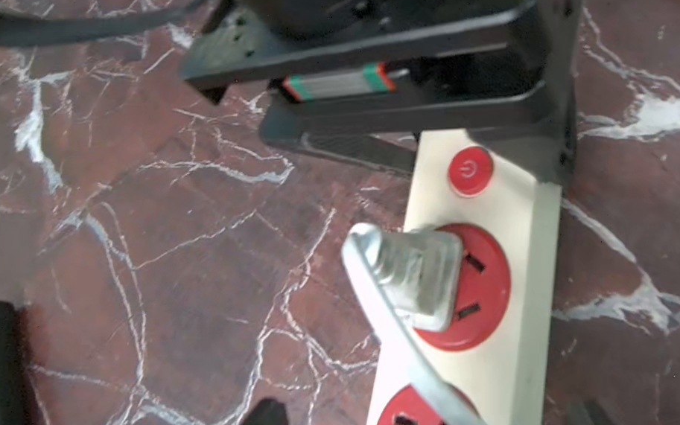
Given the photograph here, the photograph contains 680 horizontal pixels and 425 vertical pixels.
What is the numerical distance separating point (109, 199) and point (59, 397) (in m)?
0.087

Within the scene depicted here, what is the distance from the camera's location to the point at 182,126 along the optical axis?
0.920 feet

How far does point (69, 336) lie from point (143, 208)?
6.2 cm

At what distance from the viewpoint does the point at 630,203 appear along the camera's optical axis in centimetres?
16.7

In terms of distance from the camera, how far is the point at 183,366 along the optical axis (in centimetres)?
23.7

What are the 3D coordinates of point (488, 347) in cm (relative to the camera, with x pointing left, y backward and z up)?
(-4.5, -14.9, -3.7)

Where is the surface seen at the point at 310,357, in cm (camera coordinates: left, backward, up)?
(1.0, -21.1, -5.1)

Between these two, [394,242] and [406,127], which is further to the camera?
[394,242]

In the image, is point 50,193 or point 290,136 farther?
point 50,193

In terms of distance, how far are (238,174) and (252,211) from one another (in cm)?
2.1

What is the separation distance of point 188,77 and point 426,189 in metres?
0.083

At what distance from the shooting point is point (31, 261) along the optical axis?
0.300 m

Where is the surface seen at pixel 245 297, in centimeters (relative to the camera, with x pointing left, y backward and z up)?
(3.8, -23.2, -3.2)

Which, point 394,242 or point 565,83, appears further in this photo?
point 394,242

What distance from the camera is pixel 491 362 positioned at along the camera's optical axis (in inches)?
5.85

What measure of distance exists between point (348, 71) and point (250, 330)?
14.4cm

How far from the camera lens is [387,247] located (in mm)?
134

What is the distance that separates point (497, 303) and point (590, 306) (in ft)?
0.141

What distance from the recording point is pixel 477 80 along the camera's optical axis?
0.099 metres

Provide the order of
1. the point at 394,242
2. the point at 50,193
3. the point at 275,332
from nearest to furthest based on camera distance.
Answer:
the point at 394,242
the point at 275,332
the point at 50,193

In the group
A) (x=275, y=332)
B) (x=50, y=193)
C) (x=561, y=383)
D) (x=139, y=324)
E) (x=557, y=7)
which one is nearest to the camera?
(x=557, y=7)

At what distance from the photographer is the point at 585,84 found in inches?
7.30

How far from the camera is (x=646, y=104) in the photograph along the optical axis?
6.78 inches
